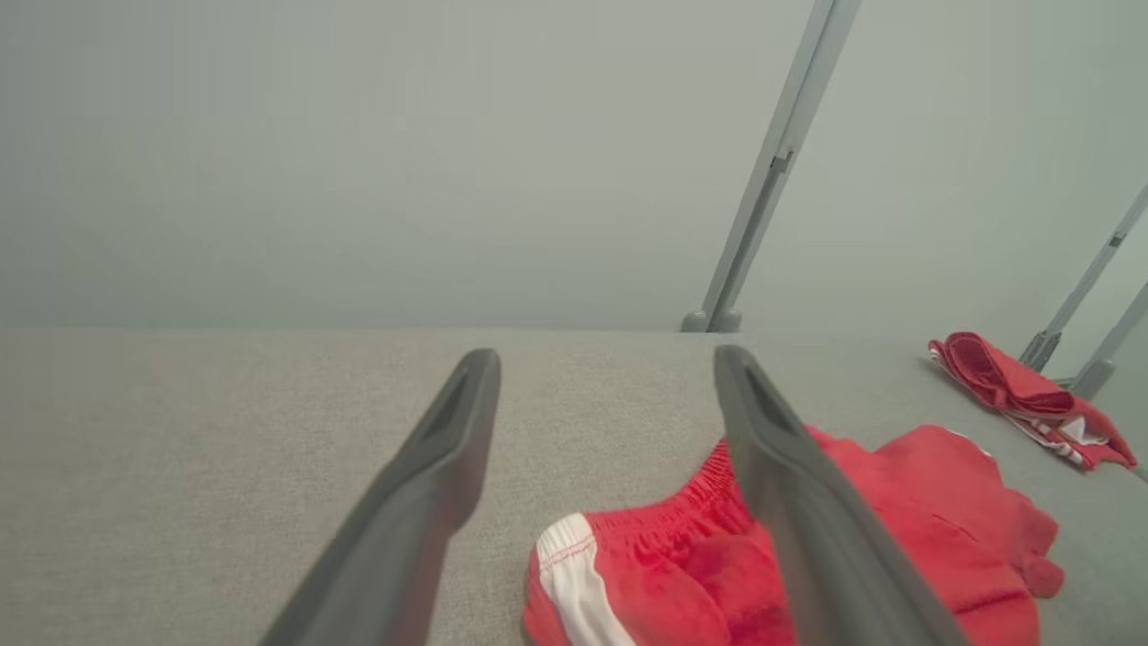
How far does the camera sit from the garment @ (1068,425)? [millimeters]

450 mm

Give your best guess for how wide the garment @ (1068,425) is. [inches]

1.9 in

